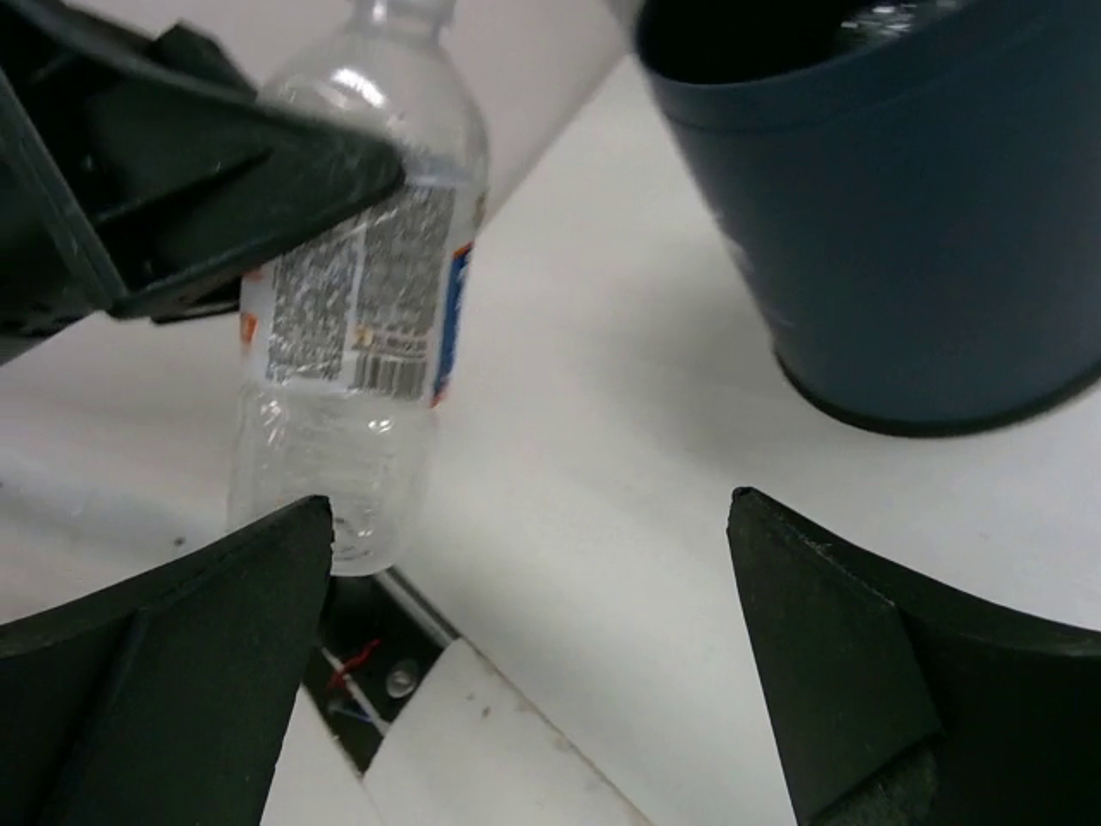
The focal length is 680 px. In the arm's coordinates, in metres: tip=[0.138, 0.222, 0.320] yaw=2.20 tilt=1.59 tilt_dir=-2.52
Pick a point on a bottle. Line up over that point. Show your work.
Bottle: pixel (350, 319)
Going straight down, the gripper lands at: (856, 785)
Gap right in the image: about -0.046 m
Gap up in the image: about 0.064 m
Image right, in the arm's axes = (cos(yaw), sin(yaw)) = (cos(2.20), sin(2.20)) = (-0.589, 0.808)
Image up, in the arm's axes = (-sin(yaw), cos(yaw)) = (-0.808, -0.589)
Move = gap right * image right + gap up * image up = -0.046 * (-0.589, 0.808) + 0.064 * (-0.808, -0.589) = (-0.025, -0.075) m
Target = tip + move = (0.138, 0.222) + (-0.025, -0.075) = (0.113, 0.147) m
Length of the move = sqrt((-0.025)^2 + (-0.075)^2) = 0.079 m
Lined up before moving (within 0.02 m)? 0.079 >= 0.02, so no
